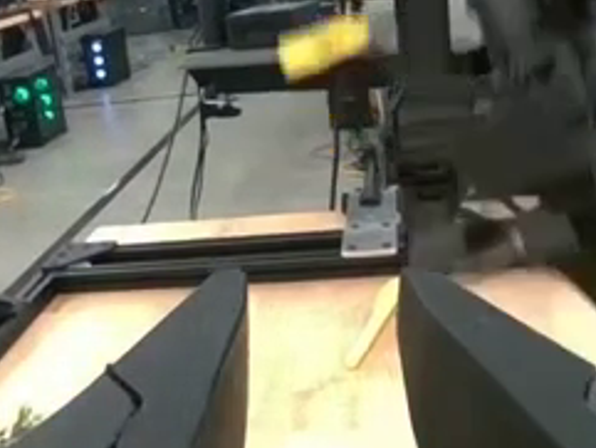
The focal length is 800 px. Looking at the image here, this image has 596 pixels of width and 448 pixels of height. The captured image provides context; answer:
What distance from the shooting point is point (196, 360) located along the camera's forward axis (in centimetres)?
7.7

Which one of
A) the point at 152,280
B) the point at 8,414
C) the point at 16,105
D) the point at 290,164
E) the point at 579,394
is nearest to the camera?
the point at 579,394

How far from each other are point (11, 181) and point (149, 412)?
4.427m

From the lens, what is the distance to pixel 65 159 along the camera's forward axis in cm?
451.4

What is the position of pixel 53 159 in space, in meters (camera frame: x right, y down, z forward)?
(-1.422, -0.374, 4.547)

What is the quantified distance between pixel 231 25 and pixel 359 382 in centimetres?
76.4

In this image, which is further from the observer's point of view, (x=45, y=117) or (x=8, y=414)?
(x=45, y=117)

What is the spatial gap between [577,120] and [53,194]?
151.88 inches

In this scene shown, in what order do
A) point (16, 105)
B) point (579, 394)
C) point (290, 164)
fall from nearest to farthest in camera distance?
1. point (579, 394)
2. point (290, 164)
3. point (16, 105)

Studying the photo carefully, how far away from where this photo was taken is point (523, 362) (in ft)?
0.257

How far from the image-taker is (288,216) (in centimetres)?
87.6

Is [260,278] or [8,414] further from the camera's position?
[260,278]

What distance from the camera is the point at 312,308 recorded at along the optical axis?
692 millimetres

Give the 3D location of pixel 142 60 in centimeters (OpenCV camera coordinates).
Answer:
(-112.1, -116.9, 561.0)

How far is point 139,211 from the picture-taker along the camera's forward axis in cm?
347.7

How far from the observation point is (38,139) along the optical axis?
5.043 m

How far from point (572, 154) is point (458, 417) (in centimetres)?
23.2

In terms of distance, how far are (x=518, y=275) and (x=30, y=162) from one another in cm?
424.6

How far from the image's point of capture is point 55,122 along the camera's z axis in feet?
16.646

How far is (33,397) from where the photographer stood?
60.0cm

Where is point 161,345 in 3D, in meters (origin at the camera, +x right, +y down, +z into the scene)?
(-0.014, 0.012, 0.081)

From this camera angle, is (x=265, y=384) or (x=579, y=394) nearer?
(x=579, y=394)

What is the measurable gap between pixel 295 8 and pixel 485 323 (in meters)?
1.161
